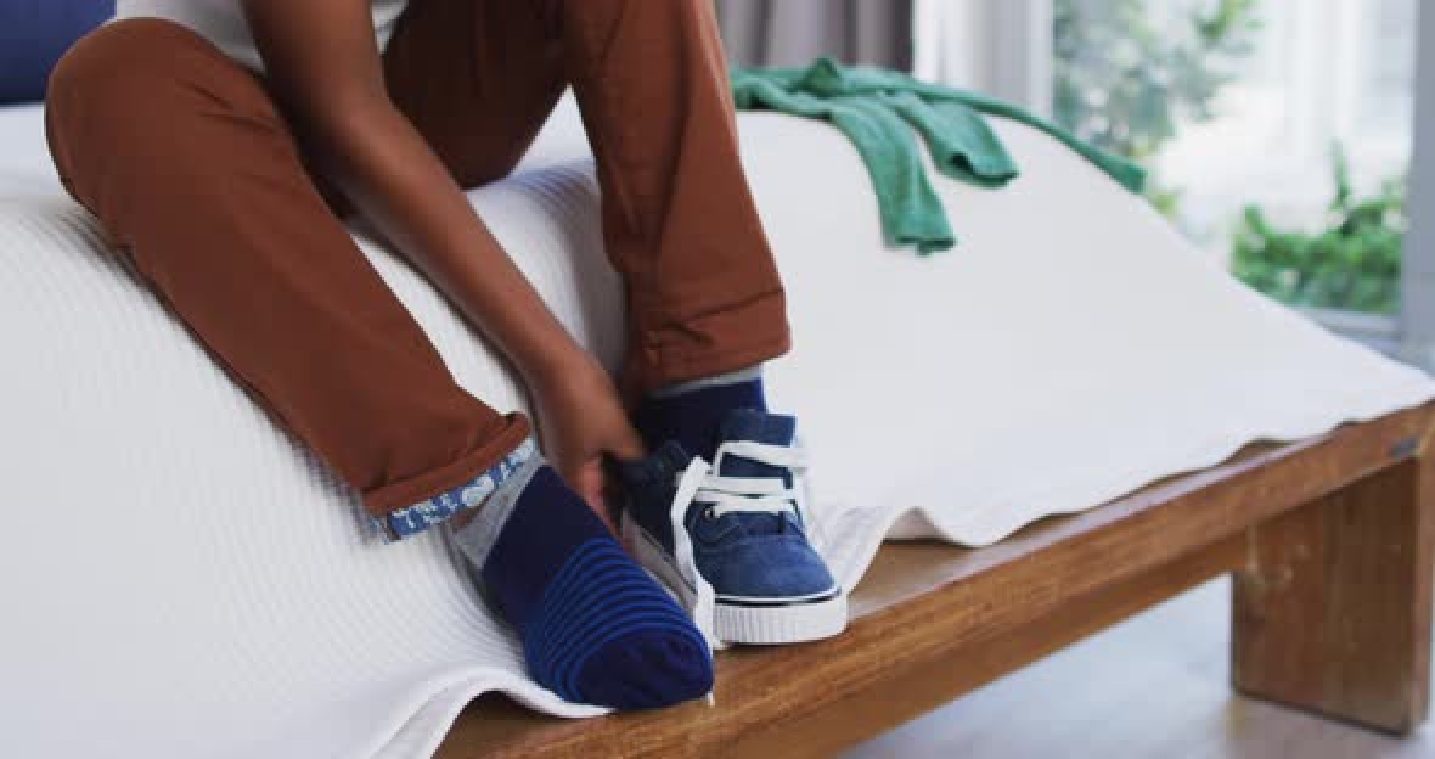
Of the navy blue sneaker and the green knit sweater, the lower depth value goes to the navy blue sneaker.
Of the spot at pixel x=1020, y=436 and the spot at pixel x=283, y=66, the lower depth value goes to the spot at pixel x=283, y=66.
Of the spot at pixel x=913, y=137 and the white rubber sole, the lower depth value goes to the white rubber sole.
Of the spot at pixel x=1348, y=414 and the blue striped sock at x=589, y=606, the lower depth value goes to the blue striped sock at x=589, y=606.
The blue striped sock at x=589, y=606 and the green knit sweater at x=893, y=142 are 0.66 m apart.
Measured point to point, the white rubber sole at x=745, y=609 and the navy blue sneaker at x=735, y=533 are 0.06 m apart.
